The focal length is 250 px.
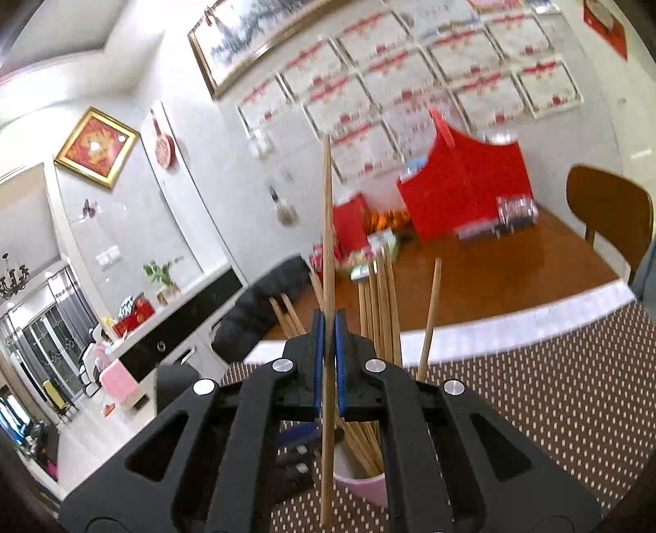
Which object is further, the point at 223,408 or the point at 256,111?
the point at 256,111

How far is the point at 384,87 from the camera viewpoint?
30.03 inches

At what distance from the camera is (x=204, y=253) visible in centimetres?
151.9

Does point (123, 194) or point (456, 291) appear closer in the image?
point (456, 291)

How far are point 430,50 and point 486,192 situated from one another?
0.552 metres

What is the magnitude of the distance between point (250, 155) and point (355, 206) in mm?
598

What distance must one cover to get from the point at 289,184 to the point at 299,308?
592mm

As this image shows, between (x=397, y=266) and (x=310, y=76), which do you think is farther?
(x=310, y=76)

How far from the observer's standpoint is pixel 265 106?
96.7 cm

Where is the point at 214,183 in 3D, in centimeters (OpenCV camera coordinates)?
(-63.6, -38.7, 127.4)

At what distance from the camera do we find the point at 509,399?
0.202m

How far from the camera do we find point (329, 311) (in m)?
0.128

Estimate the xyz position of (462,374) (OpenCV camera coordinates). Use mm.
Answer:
(180, 163, 279)

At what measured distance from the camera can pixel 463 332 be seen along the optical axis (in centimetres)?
34.6

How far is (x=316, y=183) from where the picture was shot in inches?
41.11

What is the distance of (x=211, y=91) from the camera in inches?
39.05

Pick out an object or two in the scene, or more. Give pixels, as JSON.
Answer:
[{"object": "single chopstick", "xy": [327, 230]}]

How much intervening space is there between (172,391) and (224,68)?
53.44 inches
